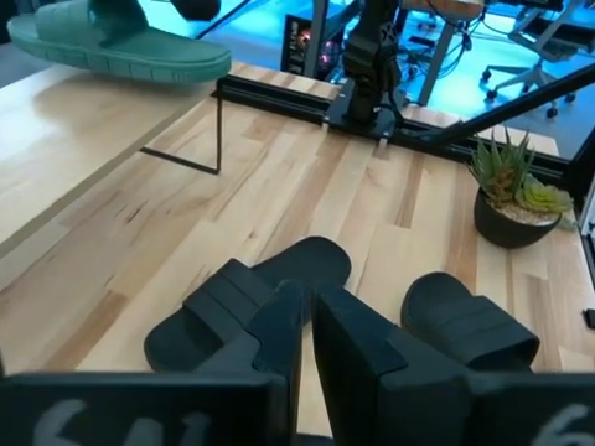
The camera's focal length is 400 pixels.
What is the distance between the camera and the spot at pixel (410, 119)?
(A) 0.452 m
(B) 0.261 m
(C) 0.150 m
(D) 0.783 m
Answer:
(D) 0.783 m
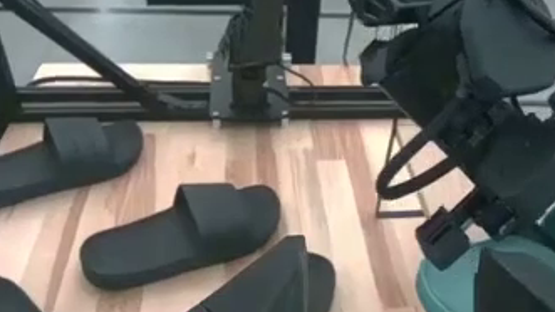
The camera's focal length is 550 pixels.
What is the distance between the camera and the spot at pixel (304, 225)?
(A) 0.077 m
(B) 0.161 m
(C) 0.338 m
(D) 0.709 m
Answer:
(D) 0.709 m
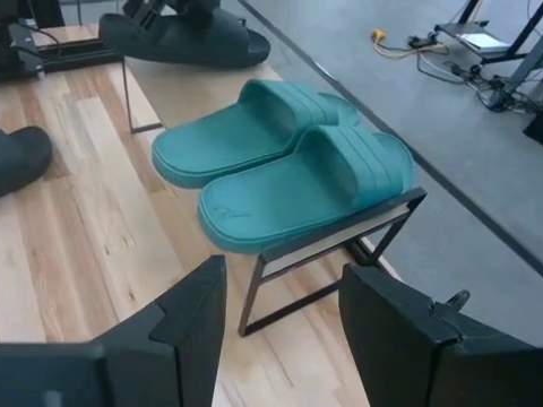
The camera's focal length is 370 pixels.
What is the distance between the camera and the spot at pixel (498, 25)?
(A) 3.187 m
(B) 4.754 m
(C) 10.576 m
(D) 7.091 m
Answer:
(A) 3.187 m
